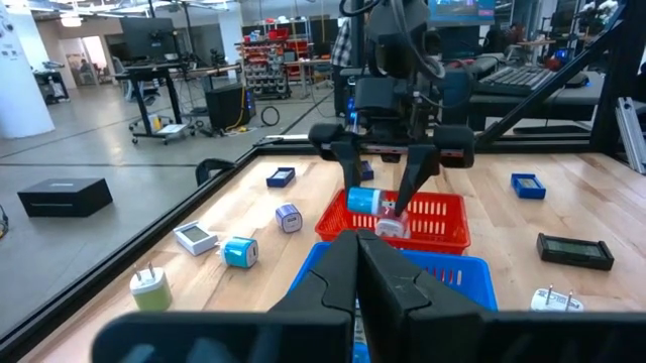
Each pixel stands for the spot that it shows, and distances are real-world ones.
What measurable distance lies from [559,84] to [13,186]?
4175 millimetres

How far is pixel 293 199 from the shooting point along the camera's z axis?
1.788 feet

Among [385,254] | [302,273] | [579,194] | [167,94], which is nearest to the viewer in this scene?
[385,254]

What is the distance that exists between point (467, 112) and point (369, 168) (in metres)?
0.513

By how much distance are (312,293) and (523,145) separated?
28.78 inches

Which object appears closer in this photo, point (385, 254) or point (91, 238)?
point (385, 254)

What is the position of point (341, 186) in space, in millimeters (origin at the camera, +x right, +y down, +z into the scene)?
(28, 3, 580)

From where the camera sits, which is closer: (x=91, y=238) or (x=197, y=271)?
(x=197, y=271)

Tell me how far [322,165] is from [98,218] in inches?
93.17

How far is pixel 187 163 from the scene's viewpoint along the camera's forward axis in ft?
10.874

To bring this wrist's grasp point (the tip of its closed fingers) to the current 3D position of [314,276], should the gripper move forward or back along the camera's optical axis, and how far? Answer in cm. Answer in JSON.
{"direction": "back", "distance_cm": 3.9}

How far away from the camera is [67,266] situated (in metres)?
1.818

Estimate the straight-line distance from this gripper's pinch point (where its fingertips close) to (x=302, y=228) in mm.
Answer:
352

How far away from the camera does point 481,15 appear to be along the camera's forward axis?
1.238 m

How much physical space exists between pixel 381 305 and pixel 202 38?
5.473 meters

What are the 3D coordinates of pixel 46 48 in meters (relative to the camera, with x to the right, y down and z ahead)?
(-4.052, -1.970, 4.696)

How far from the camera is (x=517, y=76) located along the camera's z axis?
1.006 meters

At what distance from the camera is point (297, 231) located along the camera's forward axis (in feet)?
1.480

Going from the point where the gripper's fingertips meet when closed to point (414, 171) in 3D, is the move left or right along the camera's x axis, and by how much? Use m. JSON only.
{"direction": "right", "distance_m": 0.082}

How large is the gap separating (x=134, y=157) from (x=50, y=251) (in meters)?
1.819

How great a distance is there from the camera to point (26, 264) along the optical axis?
1.867 metres

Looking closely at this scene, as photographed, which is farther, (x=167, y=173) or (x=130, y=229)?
(x=167, y=173)

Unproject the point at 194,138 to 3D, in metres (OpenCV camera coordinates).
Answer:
(-1.693, -0.590, 4.193)

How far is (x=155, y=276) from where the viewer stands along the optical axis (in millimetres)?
324

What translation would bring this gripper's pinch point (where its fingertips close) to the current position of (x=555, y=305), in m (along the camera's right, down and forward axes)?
(0.165, 0.073, 0.137)

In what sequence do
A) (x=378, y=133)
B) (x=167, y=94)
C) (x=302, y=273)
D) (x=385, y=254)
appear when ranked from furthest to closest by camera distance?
(x=167, y=94) → (x=378, y=133) → (x=302, y=273) → (x=385, y=254)

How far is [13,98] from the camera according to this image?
431.7 cm
